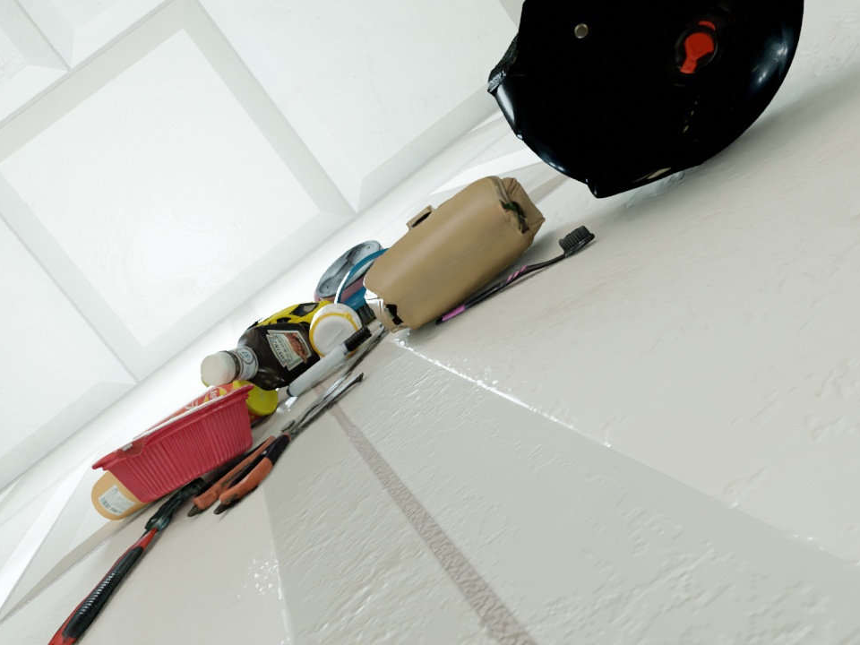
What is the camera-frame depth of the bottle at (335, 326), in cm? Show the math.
Edges: (311, 345), (353, 309)
True size across the view ≈ 6.8 cm
Apparent size = √((353 - 311)² + (345 - 309)²) = 55 px
Focal length ≈ 820 px
Distance = focal length · true size / apparent size = 820 · 6.8 / 55 = 101.4 cm
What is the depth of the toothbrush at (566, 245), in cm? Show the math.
Edges: (436, 324), (586, 226)
True size across the view ≈ 17.0 cm
Apparent size = √((586 - 436)² + (324 - 226)²) = 179 px
Distance = focal length · true size / apparent size = 820 · 17.0 / 179 = 77.9 cm
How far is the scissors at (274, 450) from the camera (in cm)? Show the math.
Edges: (189, 516), (364, 374)
True size across the view ≈ 22.5 cm
Apparent size = √((364 - 189)² + (516 - 374)²) = 225 px
Distance = focal length · true size / apparent size = 820 · 22.5 / 225 = 82.0 cm
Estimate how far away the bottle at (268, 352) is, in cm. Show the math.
Edges: (204, 359), (319, 359)
True size across the view ≈ 13.8 cm
Apparent size = 319 - 204 = 115 px
Distance = focal length · true size / apparent size = 820 · 13.8 / 115 = 98.4 cm
